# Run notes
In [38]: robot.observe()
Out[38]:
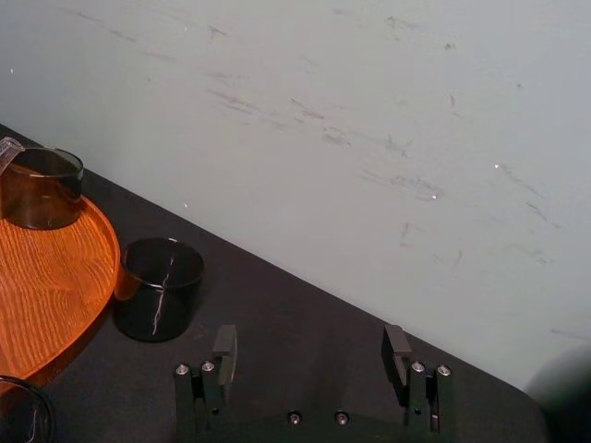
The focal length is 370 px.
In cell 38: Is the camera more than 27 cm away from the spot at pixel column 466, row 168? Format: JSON {"answer": true}
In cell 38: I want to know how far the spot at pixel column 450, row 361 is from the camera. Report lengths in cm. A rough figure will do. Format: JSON {"answer_cm": 41}
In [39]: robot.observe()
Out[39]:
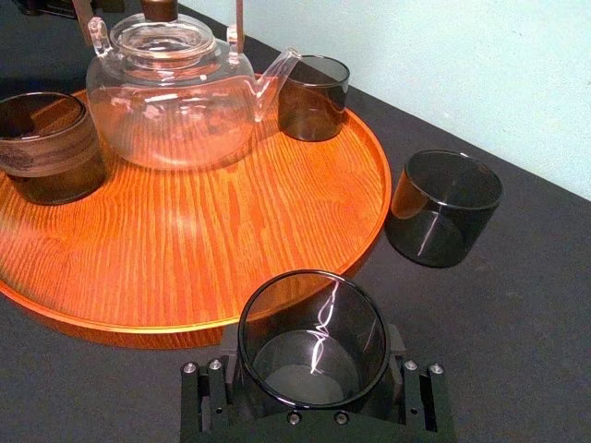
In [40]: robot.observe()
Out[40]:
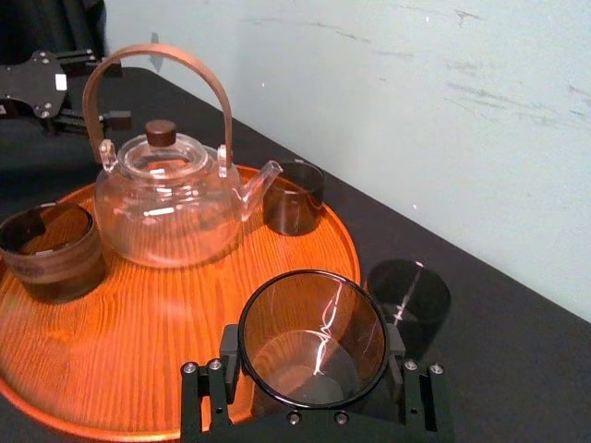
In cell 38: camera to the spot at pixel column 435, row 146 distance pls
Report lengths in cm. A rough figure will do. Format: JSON {"answer_cm": 36}
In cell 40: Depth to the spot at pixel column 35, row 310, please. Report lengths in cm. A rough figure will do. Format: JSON {"answer_cm": 30}
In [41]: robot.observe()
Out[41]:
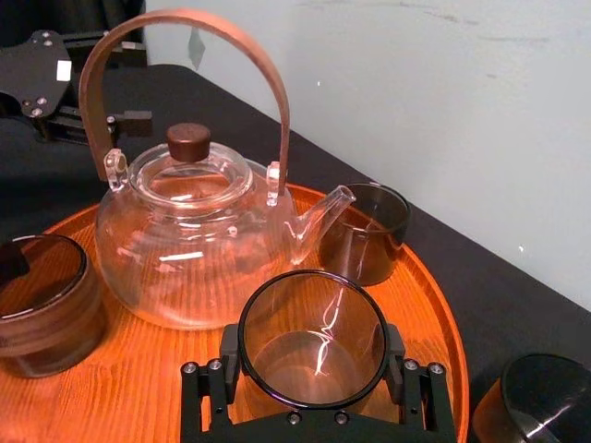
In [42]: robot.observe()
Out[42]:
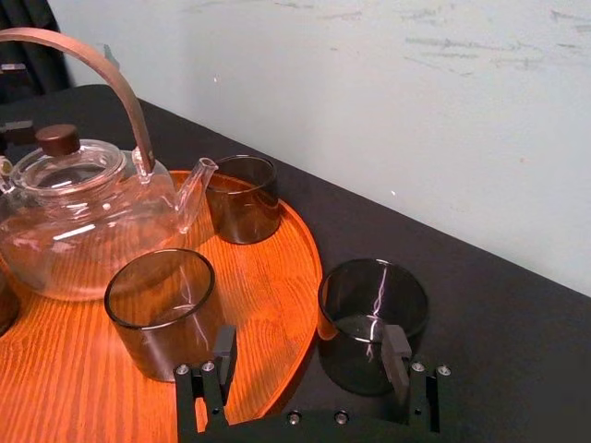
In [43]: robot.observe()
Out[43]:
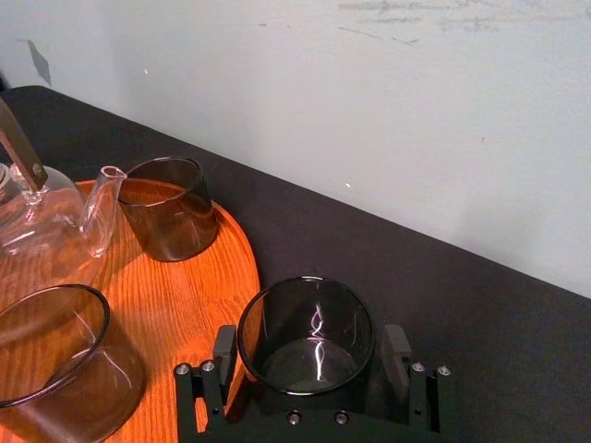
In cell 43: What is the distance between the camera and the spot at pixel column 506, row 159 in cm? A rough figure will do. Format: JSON {"answer_cm": 24}
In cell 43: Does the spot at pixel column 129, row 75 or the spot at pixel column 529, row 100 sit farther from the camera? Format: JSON {"answer": "spot at pixel column 129, row 75"}
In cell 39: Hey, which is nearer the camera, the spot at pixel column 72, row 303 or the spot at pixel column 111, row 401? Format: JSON {"answer": "spot at pixel column 111, row 401"}
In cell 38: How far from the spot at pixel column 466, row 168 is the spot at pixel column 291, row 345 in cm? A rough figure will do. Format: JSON {"answer_cm": 25}
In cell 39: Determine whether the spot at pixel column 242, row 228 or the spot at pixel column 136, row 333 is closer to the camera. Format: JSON {"answer": "spot at pixel column 136, row 333"}
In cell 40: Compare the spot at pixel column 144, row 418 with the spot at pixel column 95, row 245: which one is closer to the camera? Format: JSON {"answer": "spot at pixel column 144, row 418"}
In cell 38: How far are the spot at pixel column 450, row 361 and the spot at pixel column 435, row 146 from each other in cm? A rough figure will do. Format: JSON {"answer_cm": 24}
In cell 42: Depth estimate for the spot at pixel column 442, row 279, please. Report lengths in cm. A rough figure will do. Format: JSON {"answer_cm": 31}
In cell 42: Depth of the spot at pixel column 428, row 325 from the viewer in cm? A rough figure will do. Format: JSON {"answer_cm": 27}
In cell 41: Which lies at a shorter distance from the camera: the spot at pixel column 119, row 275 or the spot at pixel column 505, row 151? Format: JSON {"answer": "spot at pixel column 119, row 275"}
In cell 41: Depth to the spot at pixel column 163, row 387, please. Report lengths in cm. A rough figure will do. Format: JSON {"answer_cm": 22}
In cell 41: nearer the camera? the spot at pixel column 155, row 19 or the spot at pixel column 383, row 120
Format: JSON {"answer": "spot at pixel column 155, row 19"}
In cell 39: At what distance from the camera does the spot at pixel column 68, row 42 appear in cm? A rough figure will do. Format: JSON {"answer_cm": 51}
